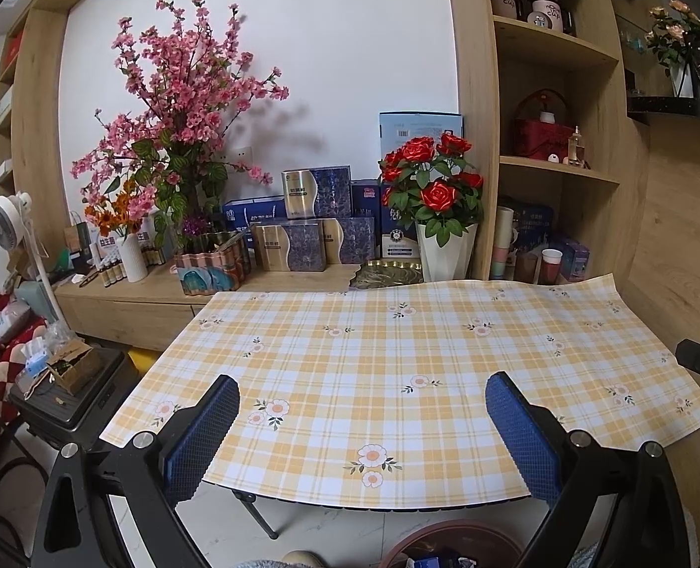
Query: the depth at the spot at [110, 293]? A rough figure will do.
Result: 39 in
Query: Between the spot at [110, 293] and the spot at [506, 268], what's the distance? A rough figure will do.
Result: 59 in
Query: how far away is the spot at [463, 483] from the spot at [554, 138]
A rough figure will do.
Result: 38 in
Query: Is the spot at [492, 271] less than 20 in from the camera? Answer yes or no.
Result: no
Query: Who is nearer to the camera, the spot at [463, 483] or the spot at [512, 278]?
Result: the spot at [463, 483]
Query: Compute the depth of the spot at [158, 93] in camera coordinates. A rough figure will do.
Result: 27 in
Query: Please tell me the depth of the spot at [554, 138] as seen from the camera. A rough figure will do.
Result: 28 in
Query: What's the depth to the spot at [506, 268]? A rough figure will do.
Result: 34 in
